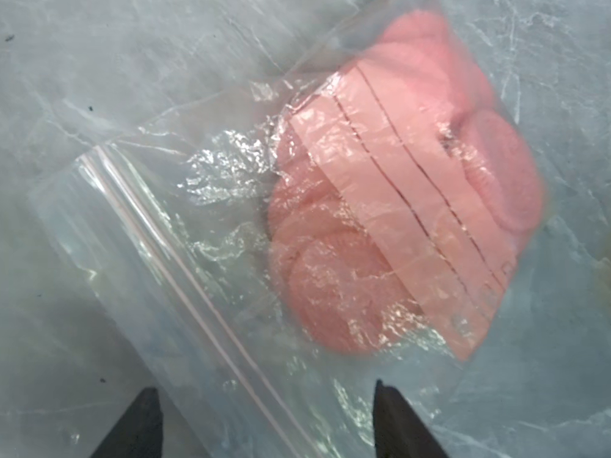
[request] Give the along-axis distance from the fingertip plane to the ziploc bag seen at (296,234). Give it in millimetres.
[reply] 47 millimetres
[request] Homework: in the wrist camera image, how far above or below the gripper axis is the ziploc bag, in millimetres?
[reply] up: 14 millimetres
